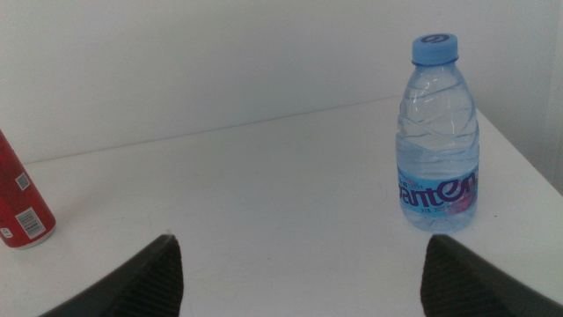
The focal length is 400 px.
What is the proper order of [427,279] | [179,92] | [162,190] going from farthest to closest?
[179,92], [162,190], [427,279]

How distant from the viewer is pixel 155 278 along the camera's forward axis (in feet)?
0.32

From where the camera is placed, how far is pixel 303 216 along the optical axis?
41.0 centimetres

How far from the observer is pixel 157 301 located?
0.10 metres

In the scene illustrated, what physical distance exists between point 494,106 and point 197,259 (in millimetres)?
505

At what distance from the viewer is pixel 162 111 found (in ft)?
2.08

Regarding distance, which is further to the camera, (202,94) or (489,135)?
(202,94)

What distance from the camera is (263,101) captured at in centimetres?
62.0

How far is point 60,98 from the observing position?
0.63 meters

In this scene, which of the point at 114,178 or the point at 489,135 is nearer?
the point at 489,135

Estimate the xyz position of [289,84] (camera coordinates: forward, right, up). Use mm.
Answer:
(605, 21, 115)

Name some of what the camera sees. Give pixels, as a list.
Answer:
- blue-capped water bottle (437, 140)

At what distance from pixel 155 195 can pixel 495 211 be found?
14.92 inches

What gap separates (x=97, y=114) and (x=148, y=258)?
0.60m

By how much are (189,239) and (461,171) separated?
266 mm

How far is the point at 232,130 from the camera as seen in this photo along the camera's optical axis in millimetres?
633

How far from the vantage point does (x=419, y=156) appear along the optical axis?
1.028 ft

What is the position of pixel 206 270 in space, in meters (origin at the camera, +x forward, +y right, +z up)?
(0.369, -0.064, -0.102)
